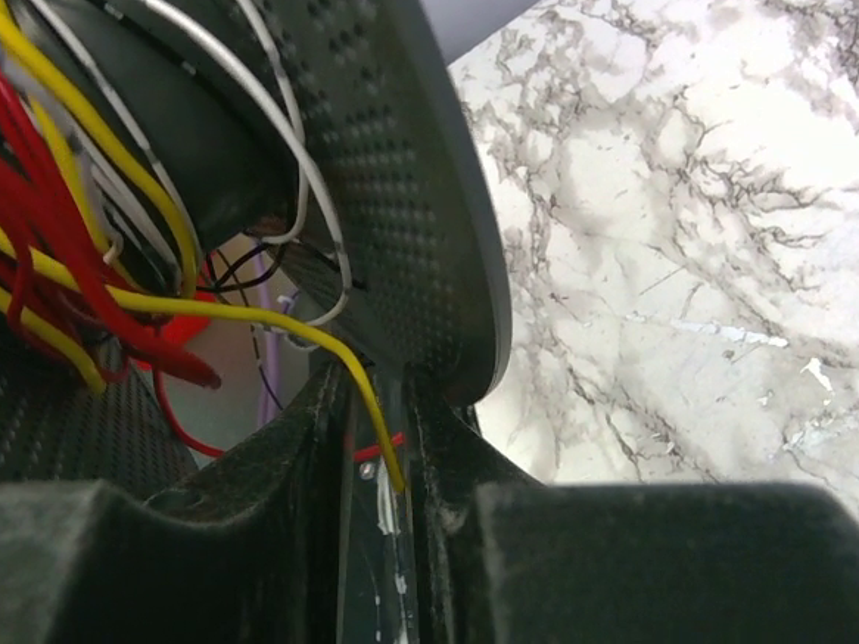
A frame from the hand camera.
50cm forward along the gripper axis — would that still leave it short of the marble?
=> No
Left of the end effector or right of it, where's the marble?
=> Right
